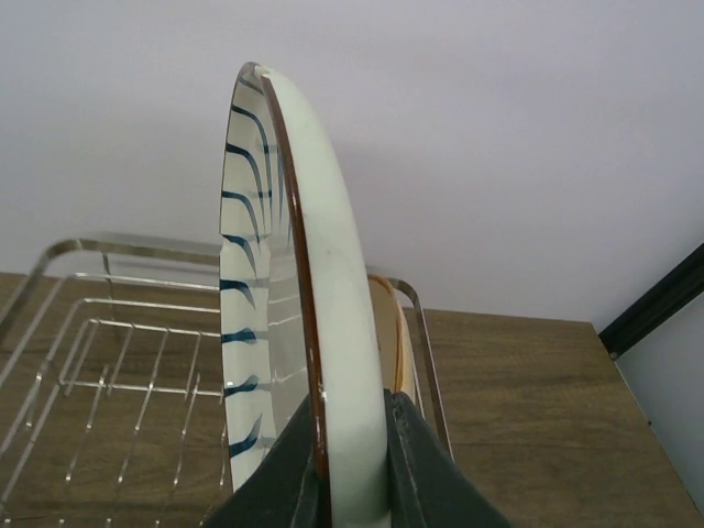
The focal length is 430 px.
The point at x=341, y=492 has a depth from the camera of 6.6 centimetres.
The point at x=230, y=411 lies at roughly 23.0 centimetres from the camera.
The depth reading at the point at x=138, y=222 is 39.9 centimetres.
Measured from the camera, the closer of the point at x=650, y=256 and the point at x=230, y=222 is the point at x=230, y=222.
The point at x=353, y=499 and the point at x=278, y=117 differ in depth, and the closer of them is the point at x=353, y=499.
